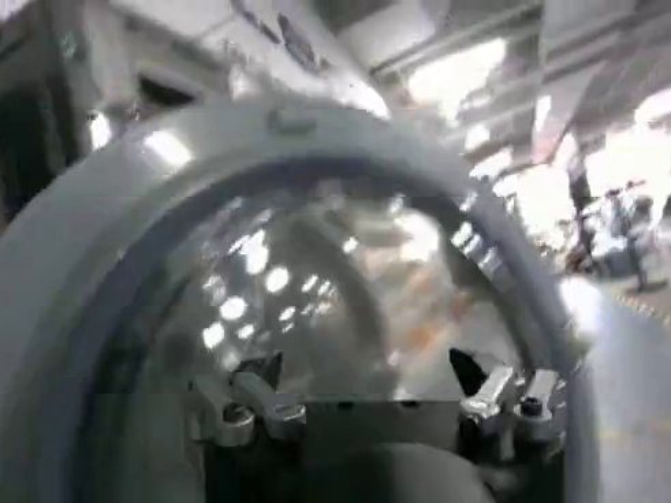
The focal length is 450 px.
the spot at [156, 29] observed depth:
467 mm
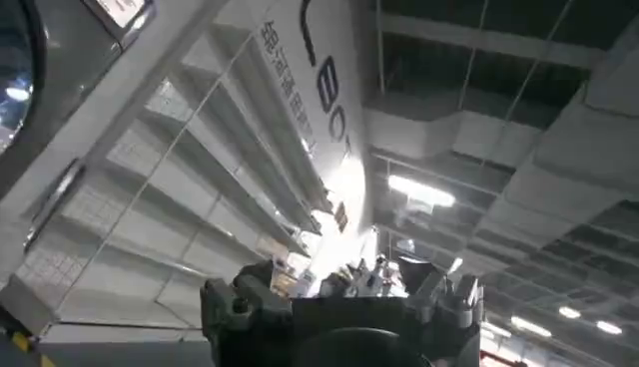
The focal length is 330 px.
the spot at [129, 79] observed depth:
1602 mm
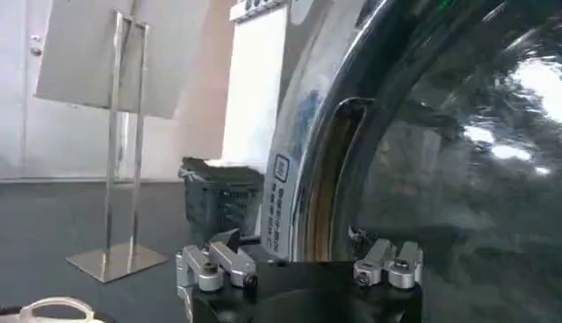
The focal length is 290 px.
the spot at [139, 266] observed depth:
1168 mm
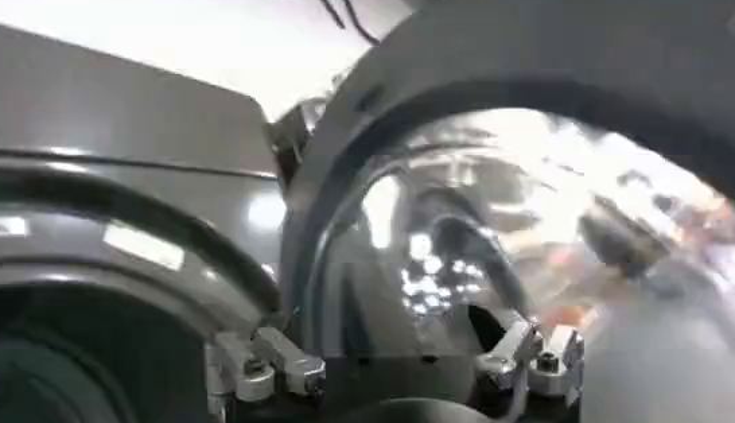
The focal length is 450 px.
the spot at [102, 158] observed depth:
421 mm
